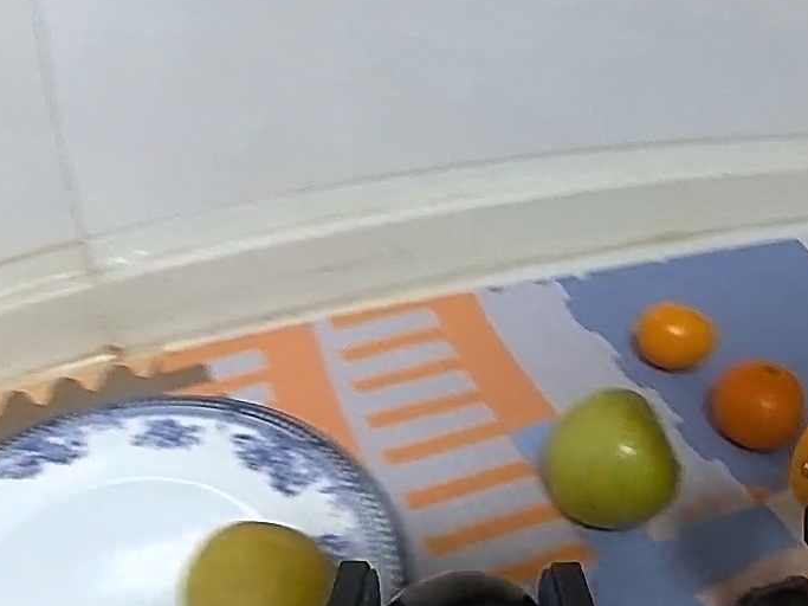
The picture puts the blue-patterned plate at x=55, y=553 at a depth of 244 mm.
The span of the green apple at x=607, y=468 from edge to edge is 46 mm.
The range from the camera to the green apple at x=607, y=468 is 239 mm.
